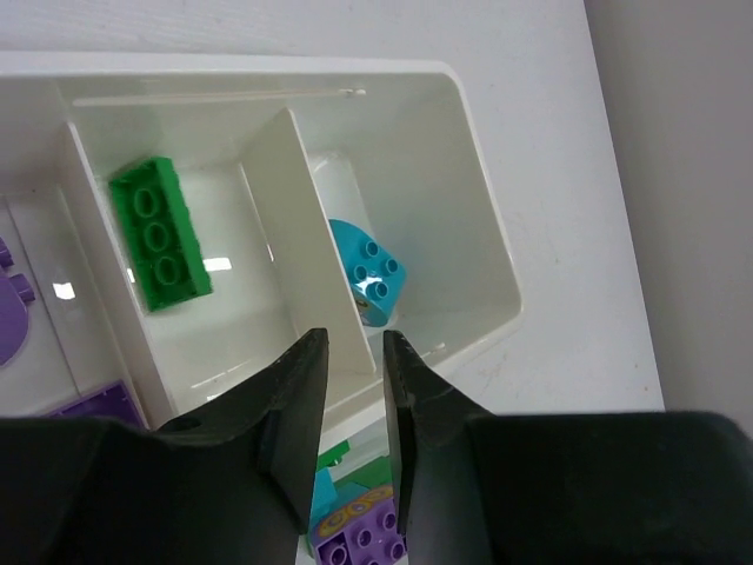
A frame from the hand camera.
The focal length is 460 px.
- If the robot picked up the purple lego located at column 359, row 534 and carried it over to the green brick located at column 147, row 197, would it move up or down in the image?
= up
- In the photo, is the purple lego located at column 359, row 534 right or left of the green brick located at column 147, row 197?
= right
